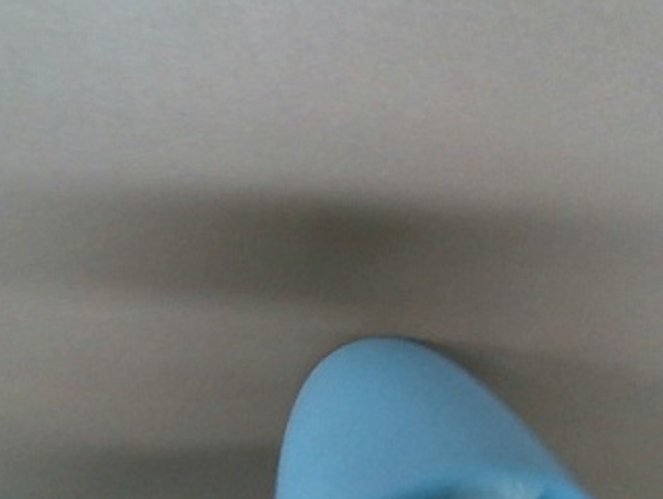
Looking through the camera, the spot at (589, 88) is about 0.253 metres away.
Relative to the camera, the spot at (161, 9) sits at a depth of 0.234 metres.
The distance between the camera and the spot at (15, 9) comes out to 0.229 metres.
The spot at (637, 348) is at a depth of 0.276 metres.
